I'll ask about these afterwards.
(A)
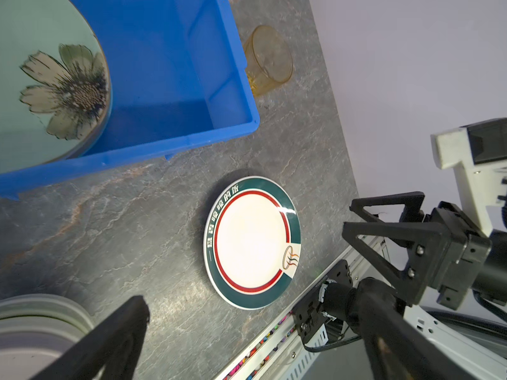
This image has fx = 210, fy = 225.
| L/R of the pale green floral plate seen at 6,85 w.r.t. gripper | Left. |
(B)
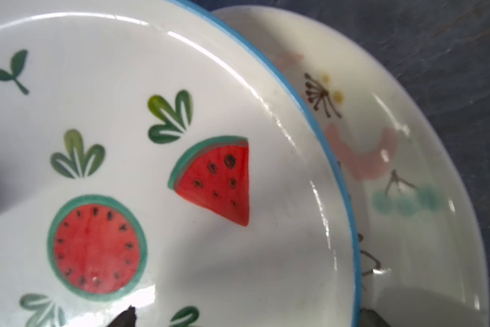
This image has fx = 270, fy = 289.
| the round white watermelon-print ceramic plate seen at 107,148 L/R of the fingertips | Left. |
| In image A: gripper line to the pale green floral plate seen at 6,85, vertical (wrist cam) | 7.7 cm up. |
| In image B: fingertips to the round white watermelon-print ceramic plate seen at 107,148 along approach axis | 4.0 cm. |
